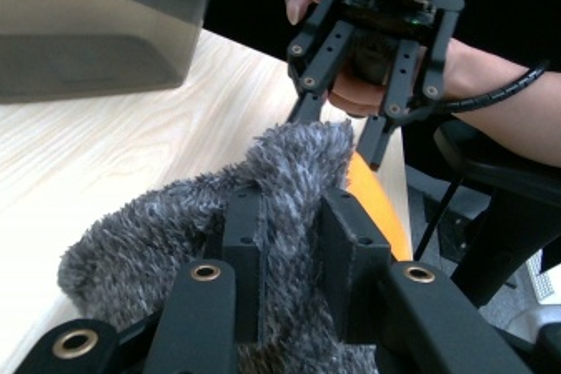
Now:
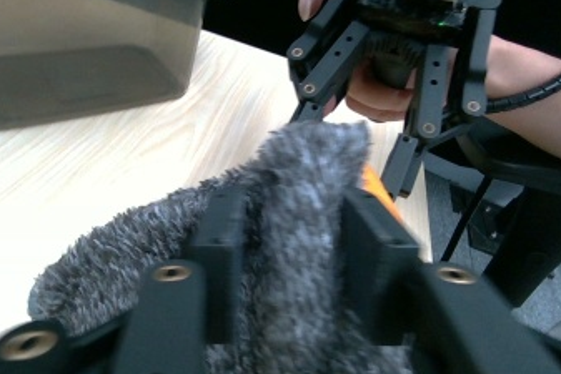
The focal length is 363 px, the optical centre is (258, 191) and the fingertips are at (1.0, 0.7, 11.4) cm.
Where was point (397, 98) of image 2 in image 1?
[374, 93]
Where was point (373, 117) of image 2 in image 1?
[355, 112]
